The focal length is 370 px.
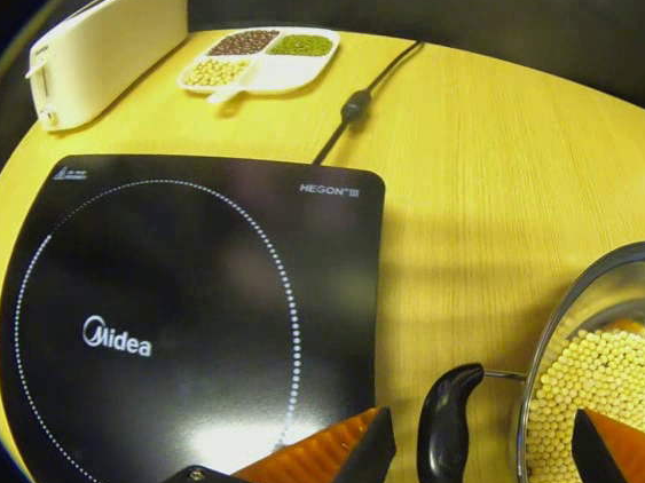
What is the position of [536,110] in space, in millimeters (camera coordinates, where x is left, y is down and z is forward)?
(-215, -170, 325)

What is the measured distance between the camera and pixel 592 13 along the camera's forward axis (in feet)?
0.892

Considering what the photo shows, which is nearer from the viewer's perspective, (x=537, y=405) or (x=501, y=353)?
(x=537, y=405)

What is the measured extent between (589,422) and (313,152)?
0.273 m

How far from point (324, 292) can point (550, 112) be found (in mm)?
336

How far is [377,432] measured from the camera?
12.0cm

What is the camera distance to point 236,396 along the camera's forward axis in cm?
15.9

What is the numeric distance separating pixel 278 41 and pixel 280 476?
450 millimetres

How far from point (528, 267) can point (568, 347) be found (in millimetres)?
73

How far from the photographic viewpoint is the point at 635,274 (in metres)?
0.160

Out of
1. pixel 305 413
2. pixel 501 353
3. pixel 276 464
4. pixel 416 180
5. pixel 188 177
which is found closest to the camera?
pixel 276 464

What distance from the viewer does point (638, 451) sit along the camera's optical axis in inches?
2.53

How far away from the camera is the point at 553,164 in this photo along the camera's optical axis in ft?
0.924

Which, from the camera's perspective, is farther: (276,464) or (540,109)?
(540,109)

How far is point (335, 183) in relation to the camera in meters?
0.222

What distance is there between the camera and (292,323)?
0.178 metres

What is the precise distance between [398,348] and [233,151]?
216mm

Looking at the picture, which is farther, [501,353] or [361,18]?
[361,18]

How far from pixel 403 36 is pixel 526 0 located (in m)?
0.162

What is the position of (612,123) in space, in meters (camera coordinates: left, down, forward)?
(-0.330, -0.180, 0.321)

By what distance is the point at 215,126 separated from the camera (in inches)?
12.38

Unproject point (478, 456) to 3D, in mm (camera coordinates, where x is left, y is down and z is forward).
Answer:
(-76, 143, 165)

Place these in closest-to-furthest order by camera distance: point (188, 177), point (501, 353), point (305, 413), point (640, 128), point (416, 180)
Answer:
point (305, 413), point (501, 353), point (188, 177), point (416, 180), point (640, 128)
